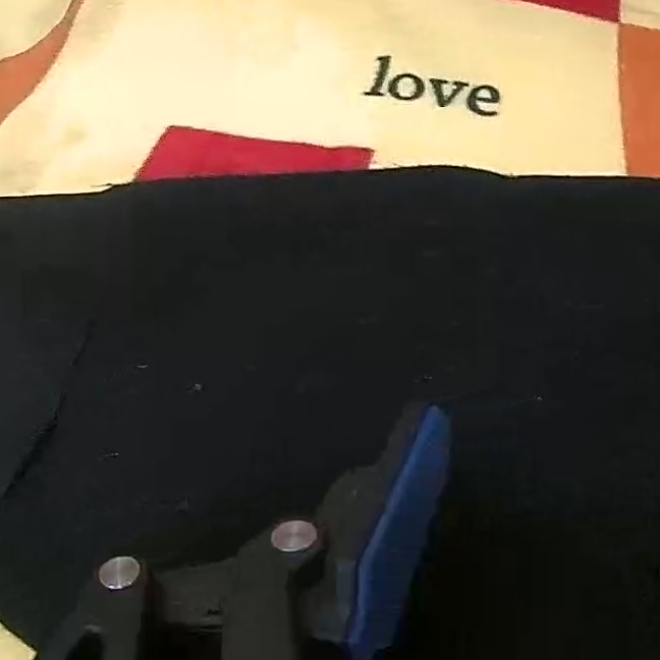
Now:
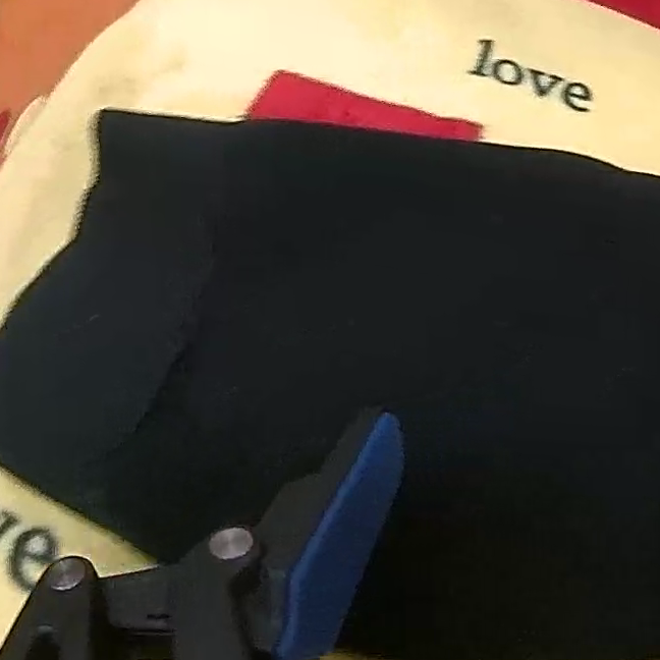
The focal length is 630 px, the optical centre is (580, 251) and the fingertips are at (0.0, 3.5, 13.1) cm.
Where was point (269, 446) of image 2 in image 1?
[141, 515]
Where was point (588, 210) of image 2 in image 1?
[473, 223]
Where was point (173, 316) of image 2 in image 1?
[36, 397]
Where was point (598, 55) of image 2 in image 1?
[507, 52]
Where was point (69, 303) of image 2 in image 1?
out of view
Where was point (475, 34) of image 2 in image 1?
[371, 52]
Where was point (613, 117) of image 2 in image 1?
[526, 117]
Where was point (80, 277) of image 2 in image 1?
out of view
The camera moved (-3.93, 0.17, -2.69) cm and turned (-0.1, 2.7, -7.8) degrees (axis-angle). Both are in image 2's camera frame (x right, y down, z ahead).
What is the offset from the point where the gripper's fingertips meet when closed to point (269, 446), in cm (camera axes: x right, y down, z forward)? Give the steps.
Same point in image 1: (141, 515)
Lens distortion: too large to triangulate
Depth ≈ 11.5 cm
Right of the camera ≈ -6.5 cm
Down from the camera ≈ 4.0 cm
From the fingertips = (right, down, depth) - fingertips = (-6.5, 4.0, 11.5) - (0.0, 3.5, 13.1) = (-6.5, 0.5, -1.6) cm
If I closed now, would that point be between the fingertips? no
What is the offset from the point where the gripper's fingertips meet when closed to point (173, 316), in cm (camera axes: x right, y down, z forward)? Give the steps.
Same point in image 1: (36, 397)
Lens distortion: too large to triangulate
Depth ≈ 12.3 cm
Right of the camera ≈ -9.4 cm
Down from the camera ≈ 1.5 cm
From the fingertips = (right, down, depth) - fingertips = (-9.4, 1.5, 12.3) - (0.0, 3.5, 13.1) = (-9.4, -2.0, -0.8) cm
If I closed now, would that point be between the fingertips? no
